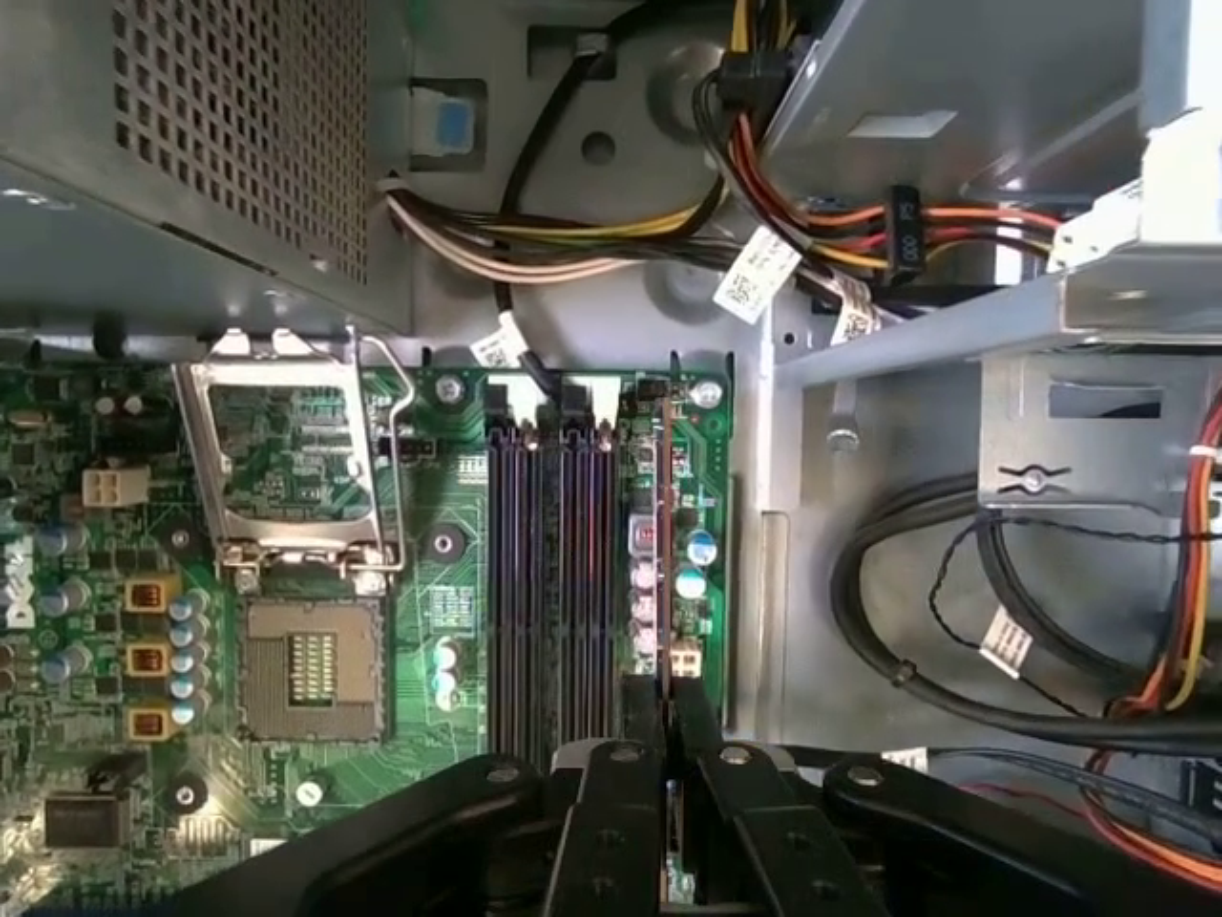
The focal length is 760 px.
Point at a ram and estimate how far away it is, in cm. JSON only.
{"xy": [667, 554], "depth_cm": 20.8}
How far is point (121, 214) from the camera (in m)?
0.089
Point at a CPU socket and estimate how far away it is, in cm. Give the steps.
Location: (308, 660)
Edge pixels: (243, 670), (382, 670)
Size in pixels = 382 - 243 = 139 px
Actual size ~ 4.0 cm
Distance = focal length * actual size / size in pixels = 760 * 4.0 / 139 = 21.9 cm
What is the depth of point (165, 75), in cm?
9.5
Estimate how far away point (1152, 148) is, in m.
0.066
